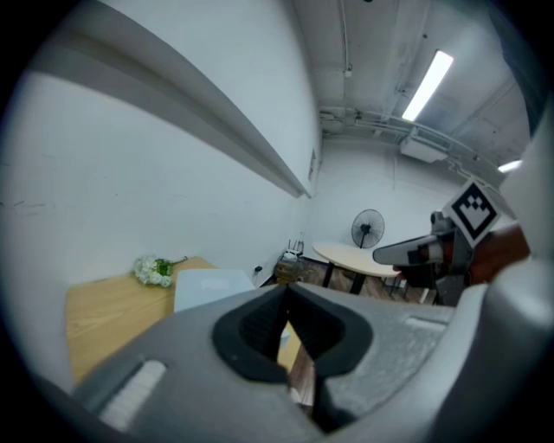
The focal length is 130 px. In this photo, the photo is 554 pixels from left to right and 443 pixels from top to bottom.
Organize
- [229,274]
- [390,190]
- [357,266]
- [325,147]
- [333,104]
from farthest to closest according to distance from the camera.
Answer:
[325,147], [390,190], [333,104], [357,266], [229,274]

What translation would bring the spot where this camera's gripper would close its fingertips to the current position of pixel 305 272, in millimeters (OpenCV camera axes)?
(459, 916, 2211)

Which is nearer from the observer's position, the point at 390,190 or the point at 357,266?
the point at 357,266

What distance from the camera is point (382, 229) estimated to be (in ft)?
7.576

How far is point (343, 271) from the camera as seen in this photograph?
271.7 centimetres

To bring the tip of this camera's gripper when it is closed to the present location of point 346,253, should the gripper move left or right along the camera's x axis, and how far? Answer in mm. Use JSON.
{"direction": "right", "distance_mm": 704}

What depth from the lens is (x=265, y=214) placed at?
129.6 centimetres

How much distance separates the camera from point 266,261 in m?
1.554

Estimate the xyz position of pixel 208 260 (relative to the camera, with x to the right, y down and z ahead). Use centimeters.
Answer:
(-43.6, 23.9, 70.8)

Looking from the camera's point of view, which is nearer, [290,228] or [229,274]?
[229,274]

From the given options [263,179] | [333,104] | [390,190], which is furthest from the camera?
[390,190]

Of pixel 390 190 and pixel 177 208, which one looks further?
pixel 390 190

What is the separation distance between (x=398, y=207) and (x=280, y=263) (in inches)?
108.72

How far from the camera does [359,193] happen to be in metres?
2.563

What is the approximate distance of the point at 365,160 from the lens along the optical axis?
2.519 m

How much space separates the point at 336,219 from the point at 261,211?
203.3cm

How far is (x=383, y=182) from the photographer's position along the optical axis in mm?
2394

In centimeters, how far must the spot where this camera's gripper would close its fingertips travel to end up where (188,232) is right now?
64.1

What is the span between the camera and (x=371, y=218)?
2404 millimetres

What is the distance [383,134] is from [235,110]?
3.552 metres

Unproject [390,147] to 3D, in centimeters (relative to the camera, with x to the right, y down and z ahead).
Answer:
(258.8, -174.1, 229.8)

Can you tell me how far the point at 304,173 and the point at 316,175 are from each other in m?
1.086

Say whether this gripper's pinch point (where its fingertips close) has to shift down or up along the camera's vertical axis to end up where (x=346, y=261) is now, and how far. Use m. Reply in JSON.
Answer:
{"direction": "down", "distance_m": 0.294}

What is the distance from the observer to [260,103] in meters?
0.565

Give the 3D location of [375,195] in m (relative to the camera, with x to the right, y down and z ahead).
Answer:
(2.039, -0.546, 2.451)

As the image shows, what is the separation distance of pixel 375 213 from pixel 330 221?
38.44 inches

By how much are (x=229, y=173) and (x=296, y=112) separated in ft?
3.055
